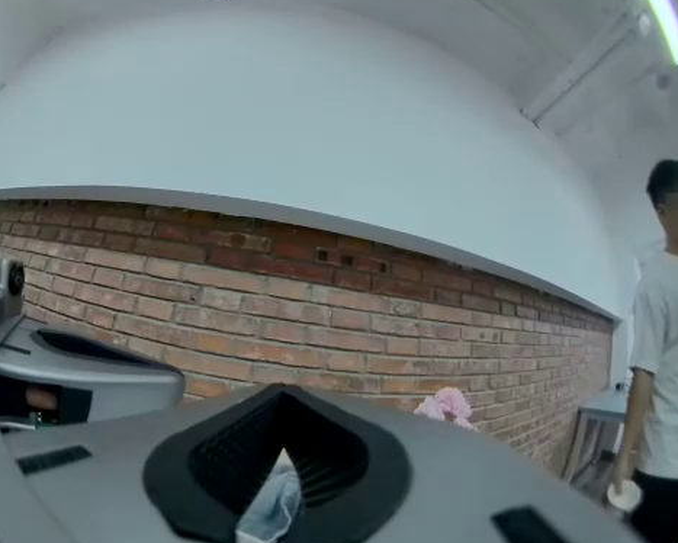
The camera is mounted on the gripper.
Prompt: Is it the case that the point at (398, 286) is closer to the camera than the point at (449, 418)?
Response: no

Prompt: Please tell me the depth of the point at (215, 156) as seen from the camera. Round it. Answer in a sentence.
Response: The camera depth at the point at (215, 156) is 45 centimetres.

Prompt: distance camera the point at (311, 100)
Round it. Answer in a sentence.
Response: Seen from the camera, the point at (311, 100) lies at a depth of 59 centimetres.

Prompt: Tell me how far into the scene the point at (305, 352) sits, measured from the camera. Round it. Answer in a sentence.
Response: Relative to the camera, the point at (305, 352) sits at a depth of 55 centimetres.

